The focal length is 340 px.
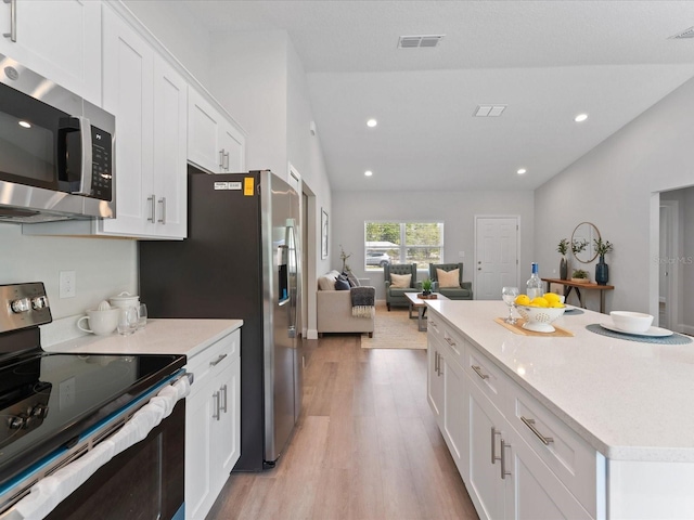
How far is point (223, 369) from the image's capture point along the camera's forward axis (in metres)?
1.67

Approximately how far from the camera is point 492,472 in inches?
50.1

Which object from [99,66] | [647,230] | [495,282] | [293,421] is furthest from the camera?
[495,282]

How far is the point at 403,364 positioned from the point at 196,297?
258 cm

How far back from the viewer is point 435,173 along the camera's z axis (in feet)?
23.2

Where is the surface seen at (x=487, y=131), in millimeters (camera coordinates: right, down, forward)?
(2282, -2089, 5484)

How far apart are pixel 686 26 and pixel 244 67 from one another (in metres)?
4.10

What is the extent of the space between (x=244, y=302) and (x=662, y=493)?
1725 mm

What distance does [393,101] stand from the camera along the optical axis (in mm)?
4711

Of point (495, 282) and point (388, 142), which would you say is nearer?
point (388, 142)

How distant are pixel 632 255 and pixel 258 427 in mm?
5892

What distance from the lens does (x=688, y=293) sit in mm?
5113

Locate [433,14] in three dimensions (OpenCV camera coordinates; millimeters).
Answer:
(726, -2067, 2840)

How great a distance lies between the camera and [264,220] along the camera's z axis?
188 centimetres

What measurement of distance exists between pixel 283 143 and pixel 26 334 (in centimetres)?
223

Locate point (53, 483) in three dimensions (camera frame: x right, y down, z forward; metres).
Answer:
(-0.58, 0.44, 0.67)

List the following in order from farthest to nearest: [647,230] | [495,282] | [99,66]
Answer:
[495,282], [647,230], [99,66]

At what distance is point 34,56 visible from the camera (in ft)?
3.29

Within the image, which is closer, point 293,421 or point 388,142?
point 293,421

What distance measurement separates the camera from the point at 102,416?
846 mm

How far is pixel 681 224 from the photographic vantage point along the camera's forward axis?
5.25 m

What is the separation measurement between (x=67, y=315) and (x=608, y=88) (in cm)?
606

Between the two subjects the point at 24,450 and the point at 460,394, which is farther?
the point at 460,394
